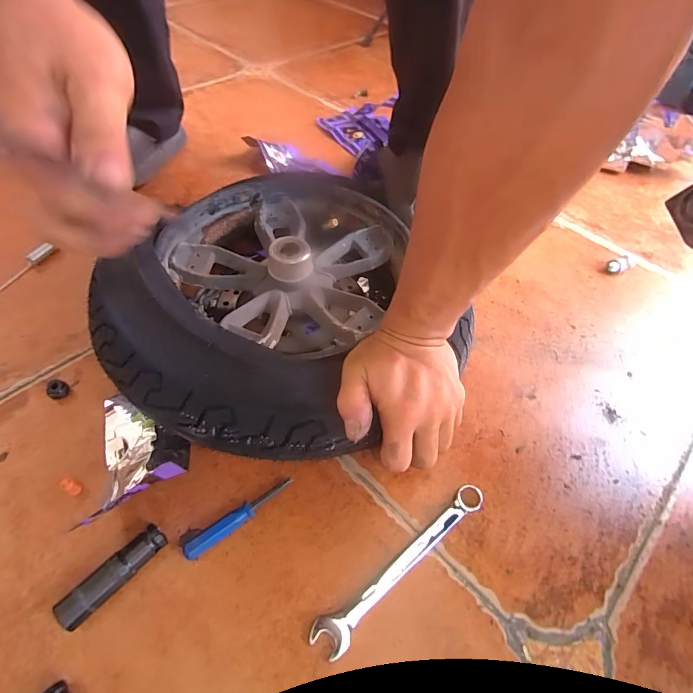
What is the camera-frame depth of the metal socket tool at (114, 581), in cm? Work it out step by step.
Edges: (57, 623), (161, 531)
Actual size across the line of sight ≈ 10.1 cm
Apparent size = √((161 - 57)² + (623 - 531)²) = 139 px
Focal length ≈ 400 px
Distance from the camera = focal length × actual size / apparent size = 400 × 10.1 / 139 = 29.1 cm
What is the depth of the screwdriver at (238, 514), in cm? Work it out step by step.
Edges: (183, 556), (291, 478)
Actual size across the line of sight ≈ 10.8 cm
Apparent size = √((291 - 183)² + (556 - 478)²) = 133 px
Distance from the camera = focal length × actual size / apparent size = 400 × 10.8 / 133 = 32.5 cm
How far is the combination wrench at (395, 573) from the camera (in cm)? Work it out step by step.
Edges: (482, 493), (328, 659)
Actual size across the line of sight ≈ 17.8 cm
Apparent size = √((482 - 328)² + (659 - 493)²) = 226 px
Distance from the camera = focal length × actual size / apparent size = 400 × 17.8 / 226 = 31.5 cm
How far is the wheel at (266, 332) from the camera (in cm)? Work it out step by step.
Edges: (87, 301), (391, 301)
Actual size across the line of sight ≈ 31.1 cm
Apparent size = 391 - 87 = 304 px
Distance from the camera = focal length × actual size / apparent size = 400 × 31.1 / 304 = 40.9 cm
